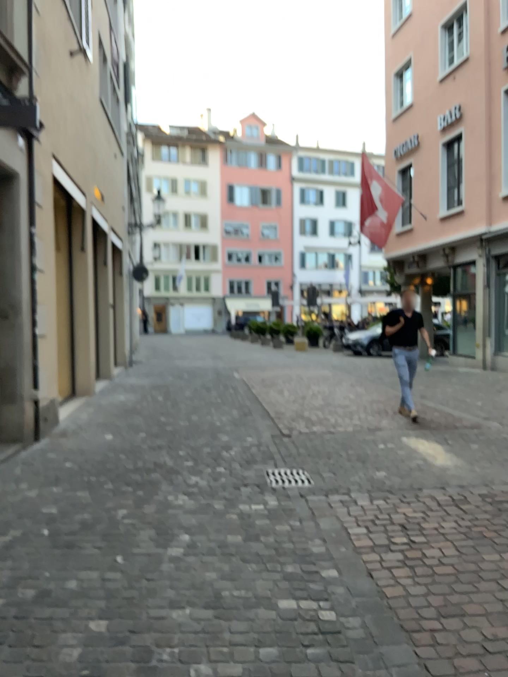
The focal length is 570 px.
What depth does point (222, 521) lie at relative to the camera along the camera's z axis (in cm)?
354

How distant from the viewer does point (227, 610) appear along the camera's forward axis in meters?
2.49

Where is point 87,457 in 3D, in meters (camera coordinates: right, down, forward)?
(-1.44, 1.10, 4.93)

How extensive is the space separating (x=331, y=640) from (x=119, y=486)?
2256 millimetres

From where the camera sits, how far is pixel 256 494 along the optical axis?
4062 millimetres

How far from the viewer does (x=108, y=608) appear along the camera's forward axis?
8.13 feet

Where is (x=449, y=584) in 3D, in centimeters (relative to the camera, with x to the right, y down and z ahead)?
(94, 122, 272)

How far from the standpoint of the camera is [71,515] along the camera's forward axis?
3.57 m

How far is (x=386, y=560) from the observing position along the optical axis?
9.84 feet

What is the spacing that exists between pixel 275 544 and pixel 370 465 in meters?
1.77

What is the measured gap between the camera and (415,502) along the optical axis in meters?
3.85

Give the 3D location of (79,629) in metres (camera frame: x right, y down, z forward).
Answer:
(-0.71, 1.21, 2.31)

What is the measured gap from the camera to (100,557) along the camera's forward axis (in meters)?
2.97

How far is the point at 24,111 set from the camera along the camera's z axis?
4535mm

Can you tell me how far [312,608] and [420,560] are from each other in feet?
2.49
